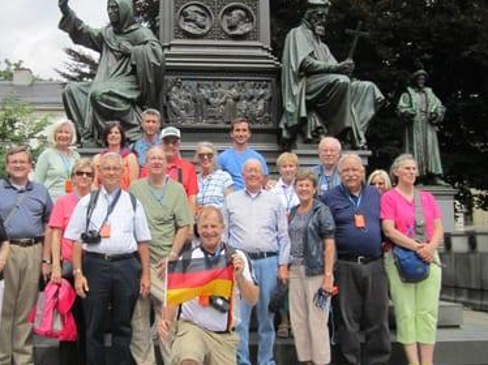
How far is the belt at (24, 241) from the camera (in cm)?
535.9
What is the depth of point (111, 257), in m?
4.914
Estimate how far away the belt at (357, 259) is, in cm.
540.2
